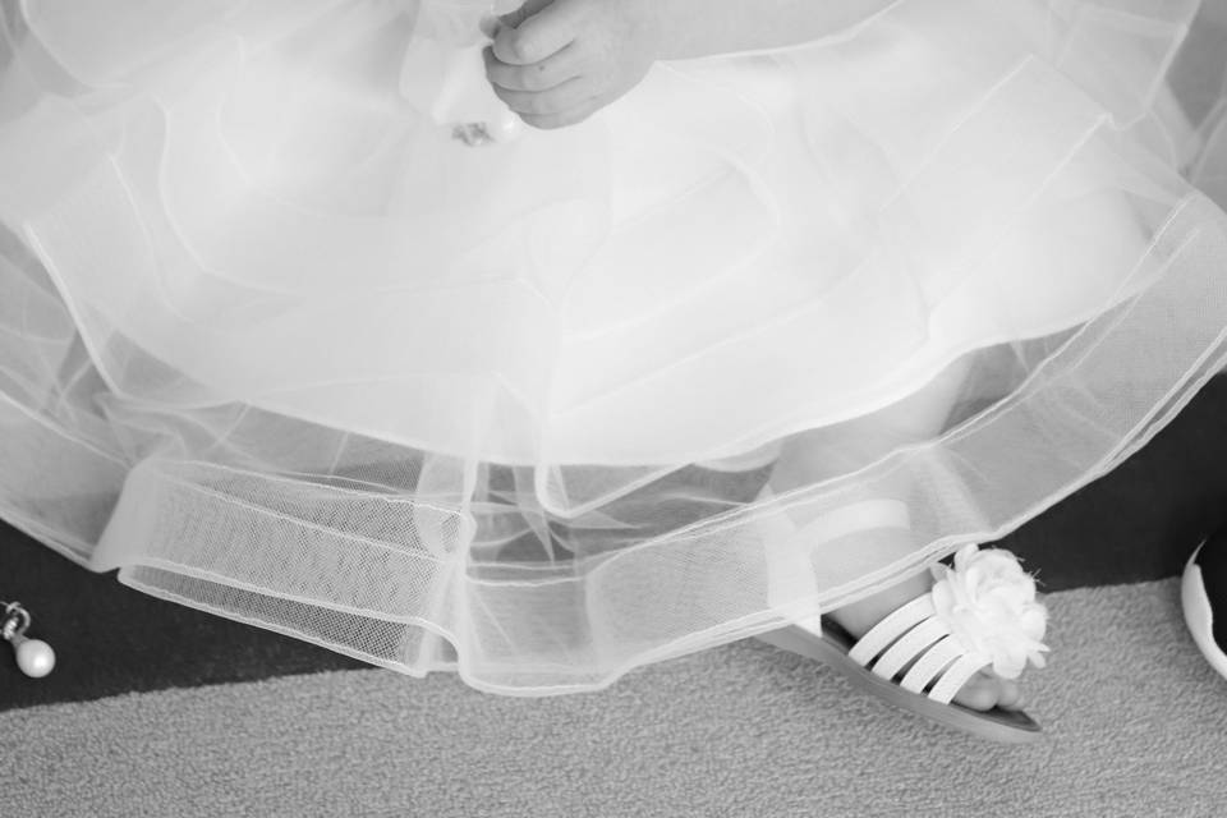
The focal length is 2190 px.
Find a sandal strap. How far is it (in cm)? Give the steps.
Location: (891, 629)
Edges: (853, 660), (932, 598)
Span in the image = sqrt((932 - 853)**2 + (660 - 598)**2) = 100 px
Real span ~ 4.5 cm
Depth = focal length * real span / span in the image = 2190 * 4.5 / 100 = 98.5 cm
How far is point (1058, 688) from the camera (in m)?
1.013
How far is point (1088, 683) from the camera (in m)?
1.016
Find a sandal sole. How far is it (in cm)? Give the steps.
Location: (904, 698)
Edges: (761, 634), (1034, 741)
Span in the image = sqrt((1034 - 761)**2 + (741 - 634)**2) = 293 px
Real span ~ 13.1 cm
Depth = focal length * real span / span in the image = 2190 * 13.1 / 293 = 97.9 cm
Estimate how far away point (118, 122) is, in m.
0.919
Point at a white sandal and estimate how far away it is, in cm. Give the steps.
Location: (940, 647)
Edges: (761, 639), (1042, 637)
Span in the image = sqrt((1042 - 761)**2 + (639 - 637)**2) = 281 px
Real span ~ 12.6 cm
Depth = focal length * real span / span in the image = 2190 * 12.6 / 281 = 98.2 cm
